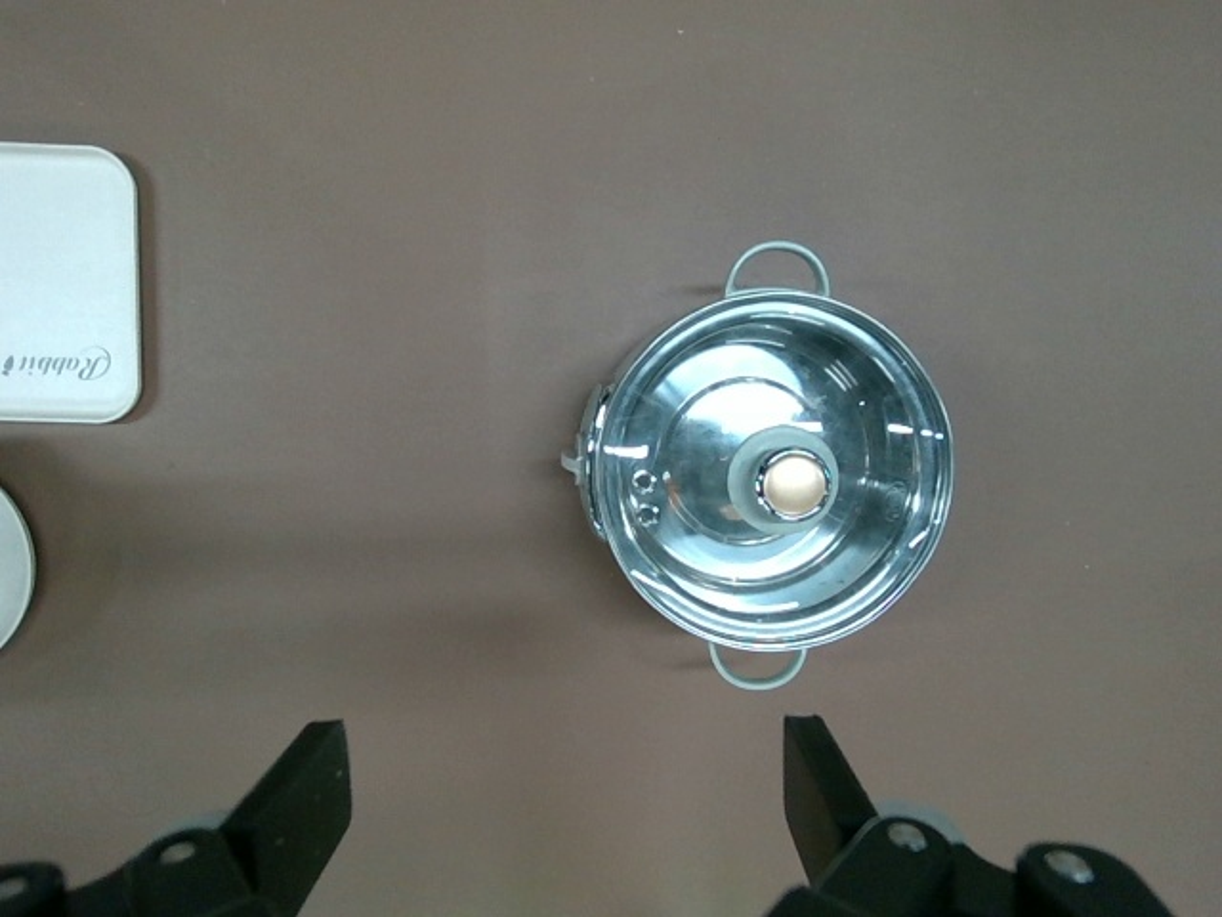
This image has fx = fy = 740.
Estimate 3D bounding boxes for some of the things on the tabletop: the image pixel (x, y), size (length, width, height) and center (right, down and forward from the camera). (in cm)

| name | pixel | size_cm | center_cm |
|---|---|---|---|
| silver pot with lid | [772, 470] | [28.3, 24.5, 18.1] | [12.3, 2.4, 53.0] |

